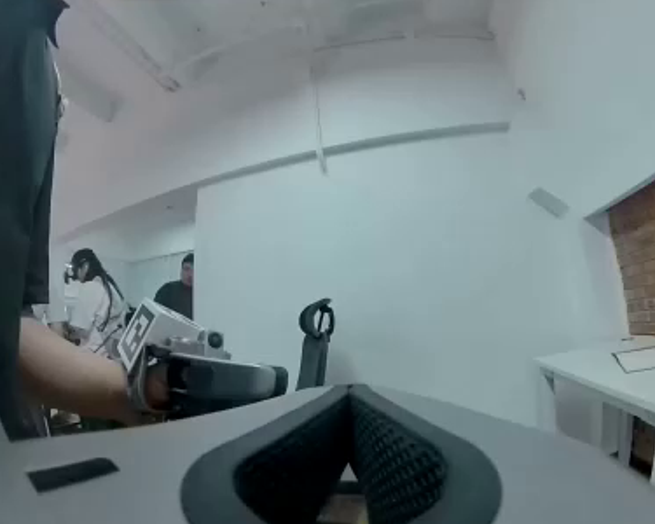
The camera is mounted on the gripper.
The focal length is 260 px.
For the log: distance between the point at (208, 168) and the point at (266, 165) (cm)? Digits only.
54.8
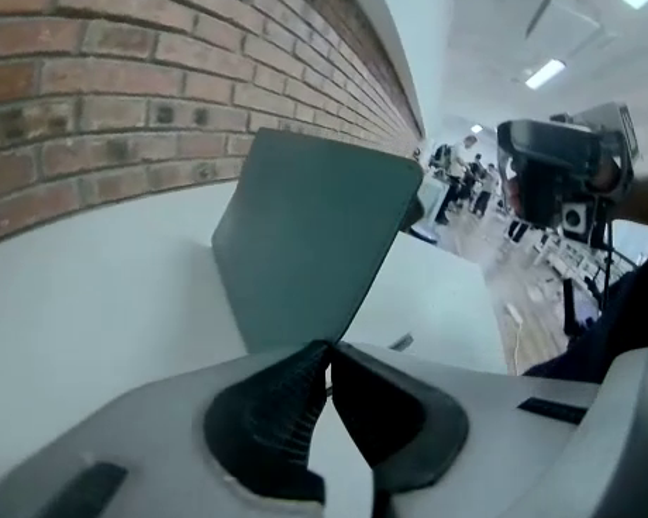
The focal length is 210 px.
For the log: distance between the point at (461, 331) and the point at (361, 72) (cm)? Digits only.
108.9
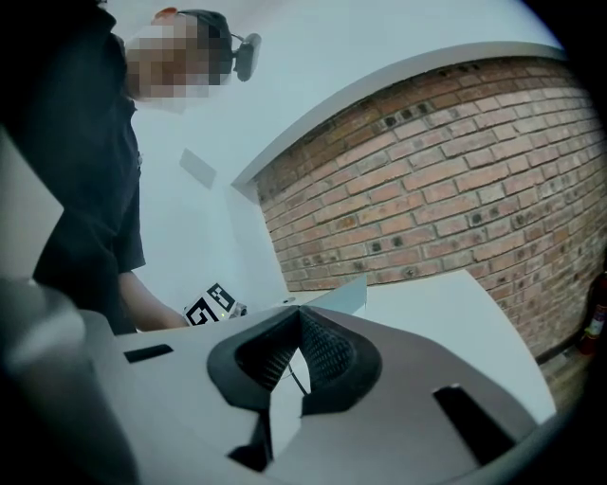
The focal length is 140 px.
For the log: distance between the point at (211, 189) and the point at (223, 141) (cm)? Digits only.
28.7
